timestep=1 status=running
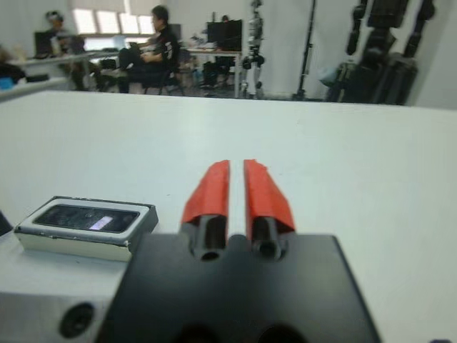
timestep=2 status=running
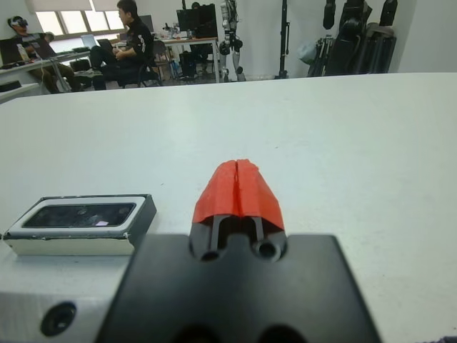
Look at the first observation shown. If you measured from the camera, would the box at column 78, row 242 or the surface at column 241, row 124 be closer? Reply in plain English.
The box at column 78, row 242 is in front.

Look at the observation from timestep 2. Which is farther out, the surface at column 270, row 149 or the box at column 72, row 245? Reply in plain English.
The surface at column 270, row 149 sits farther back.

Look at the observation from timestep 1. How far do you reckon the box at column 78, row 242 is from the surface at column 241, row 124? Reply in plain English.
14.1 inches or so.

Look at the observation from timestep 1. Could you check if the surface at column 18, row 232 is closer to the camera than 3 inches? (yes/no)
No

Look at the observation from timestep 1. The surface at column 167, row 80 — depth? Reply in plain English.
Approximately 92.1 inches.

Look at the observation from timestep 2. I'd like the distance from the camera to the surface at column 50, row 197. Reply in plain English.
Approximately 7.5 inches.

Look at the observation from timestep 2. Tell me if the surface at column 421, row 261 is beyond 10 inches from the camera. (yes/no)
No

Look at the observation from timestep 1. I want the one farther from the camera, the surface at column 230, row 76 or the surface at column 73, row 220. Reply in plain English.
The surface at column 230, row 76, I'd say.

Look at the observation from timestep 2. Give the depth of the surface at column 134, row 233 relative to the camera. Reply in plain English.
I'd estimate 6.2 inches.

